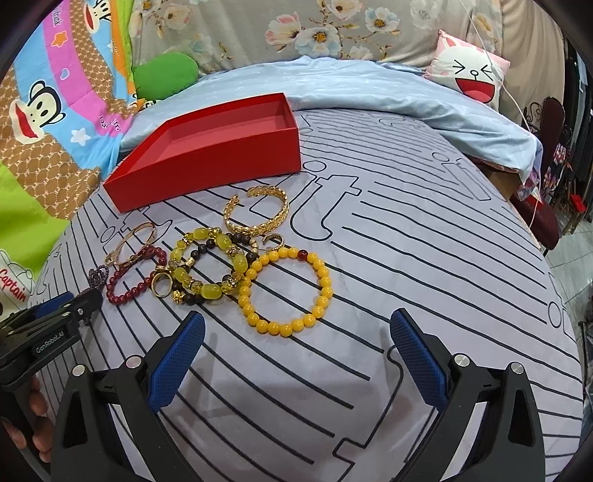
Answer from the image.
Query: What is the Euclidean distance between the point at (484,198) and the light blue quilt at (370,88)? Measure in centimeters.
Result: 40.0 centimeters or so.
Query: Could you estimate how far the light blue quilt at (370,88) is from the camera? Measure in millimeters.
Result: The camera is 425 millimeters from the light blue quilt at (370,88).
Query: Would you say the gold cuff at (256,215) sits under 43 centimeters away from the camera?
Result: Yep.
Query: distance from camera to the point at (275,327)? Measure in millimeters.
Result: About 129 millimeters.
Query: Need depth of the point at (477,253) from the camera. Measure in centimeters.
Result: That's 14.8 centimeters.
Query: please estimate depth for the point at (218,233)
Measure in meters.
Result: About 0.176 meters from the camera.
